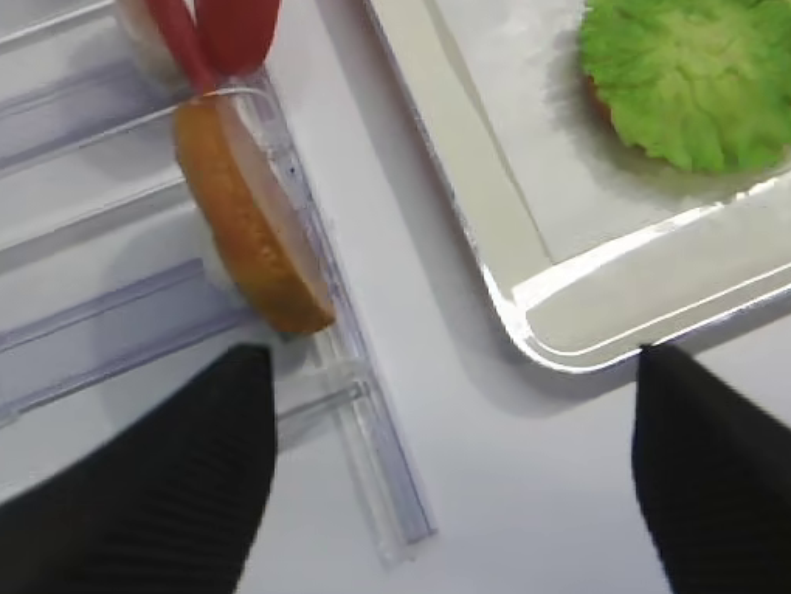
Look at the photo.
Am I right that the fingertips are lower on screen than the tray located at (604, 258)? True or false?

True.

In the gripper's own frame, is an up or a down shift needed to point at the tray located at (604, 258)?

Down.

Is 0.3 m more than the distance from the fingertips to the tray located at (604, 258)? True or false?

True.

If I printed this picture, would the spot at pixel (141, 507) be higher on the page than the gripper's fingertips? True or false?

False.

